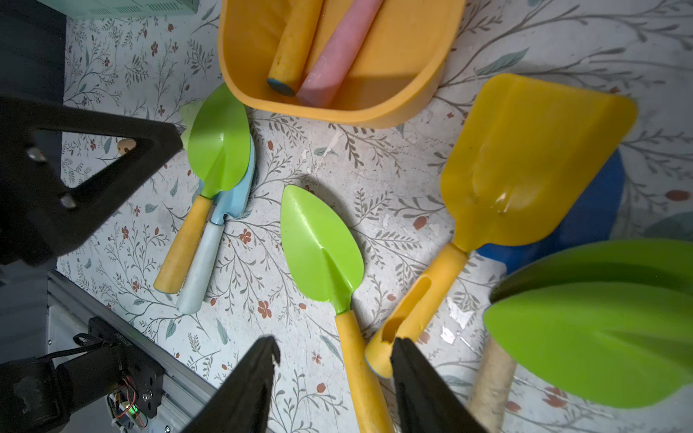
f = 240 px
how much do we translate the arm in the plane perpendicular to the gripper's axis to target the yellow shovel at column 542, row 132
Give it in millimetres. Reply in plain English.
Depth aside, aligning with the yellow shovel needs a move of 116 mm right and 64 mm up.
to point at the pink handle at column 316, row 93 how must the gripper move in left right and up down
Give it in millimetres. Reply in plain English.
Getting the TCP in line with the pink handle takes 16 mm left and 80 mm up.
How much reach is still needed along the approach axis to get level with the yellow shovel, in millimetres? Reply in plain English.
The approach depth from the fingertips to the yellow shovel is about 80 mm.
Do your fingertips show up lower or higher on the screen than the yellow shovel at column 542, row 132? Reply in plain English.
The fingertips are lower in the camera image.
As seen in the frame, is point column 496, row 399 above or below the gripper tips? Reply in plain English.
Point column 496, row 399 appears below the gripper tips in the frame.
